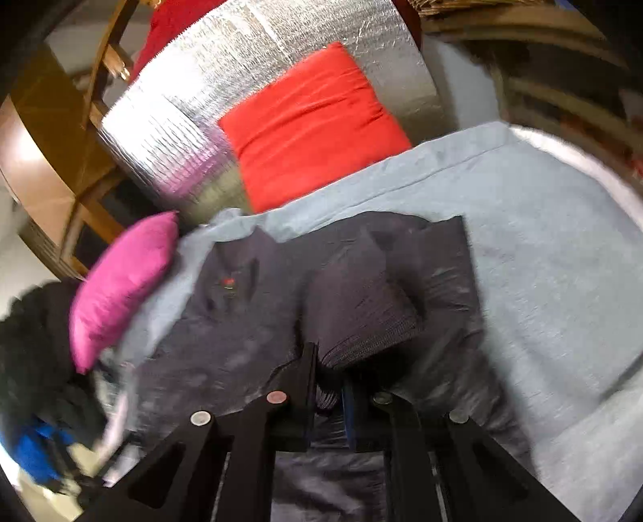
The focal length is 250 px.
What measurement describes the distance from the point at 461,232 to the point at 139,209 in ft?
3.184

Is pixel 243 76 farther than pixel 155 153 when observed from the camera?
No

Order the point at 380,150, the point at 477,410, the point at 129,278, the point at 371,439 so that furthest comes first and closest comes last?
the point at 380,150, the point at 129,278, the point at 477,410, the point at 371,439

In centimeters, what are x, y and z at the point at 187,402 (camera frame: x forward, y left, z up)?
(24.0, 17.0, -17.3)

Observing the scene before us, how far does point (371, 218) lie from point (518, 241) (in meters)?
0.154

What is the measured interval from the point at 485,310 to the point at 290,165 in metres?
0.490

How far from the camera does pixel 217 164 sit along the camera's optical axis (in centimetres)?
74.0

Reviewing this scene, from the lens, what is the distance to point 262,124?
0.559m

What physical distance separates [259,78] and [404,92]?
0.414 metres

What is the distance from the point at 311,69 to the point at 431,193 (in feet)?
1.583

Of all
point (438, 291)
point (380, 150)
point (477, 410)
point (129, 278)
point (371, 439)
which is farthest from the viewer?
point (380, 150)

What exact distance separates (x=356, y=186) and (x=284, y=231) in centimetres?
13.8

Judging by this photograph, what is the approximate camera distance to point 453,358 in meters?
0.133

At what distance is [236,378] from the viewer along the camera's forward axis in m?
0.227

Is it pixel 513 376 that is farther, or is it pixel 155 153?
pixel 155 153

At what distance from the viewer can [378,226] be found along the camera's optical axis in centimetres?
24.3

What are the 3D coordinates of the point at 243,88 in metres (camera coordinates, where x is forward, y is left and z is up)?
(0.562, 0.223, 0.499)

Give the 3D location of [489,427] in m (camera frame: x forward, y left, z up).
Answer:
(0.097, -0.101, -0.097)

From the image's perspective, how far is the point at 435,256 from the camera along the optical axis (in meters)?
0.176

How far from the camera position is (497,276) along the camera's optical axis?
0.170m

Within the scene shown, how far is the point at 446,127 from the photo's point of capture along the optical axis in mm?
646

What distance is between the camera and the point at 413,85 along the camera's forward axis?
0.556 m

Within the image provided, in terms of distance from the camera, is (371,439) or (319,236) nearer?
(371,439)
